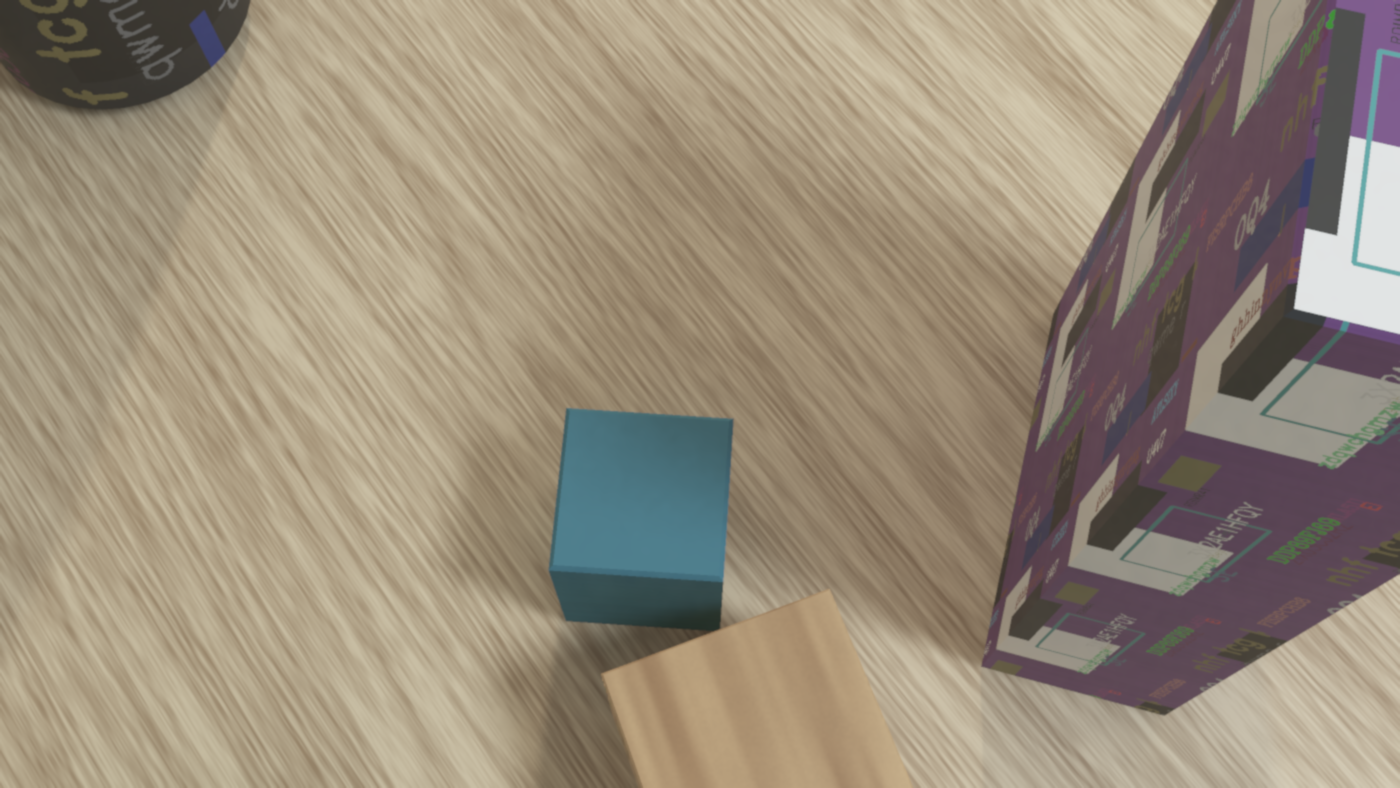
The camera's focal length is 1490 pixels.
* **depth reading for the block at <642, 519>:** 0.291 m.
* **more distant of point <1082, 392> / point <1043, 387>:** Point <1043, 387>.
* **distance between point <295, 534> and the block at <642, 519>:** 0.091 m.
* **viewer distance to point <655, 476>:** 0.294 m.
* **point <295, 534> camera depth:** 0.335 m.
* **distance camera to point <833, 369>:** 0.350 m.
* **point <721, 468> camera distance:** 0.295 m.
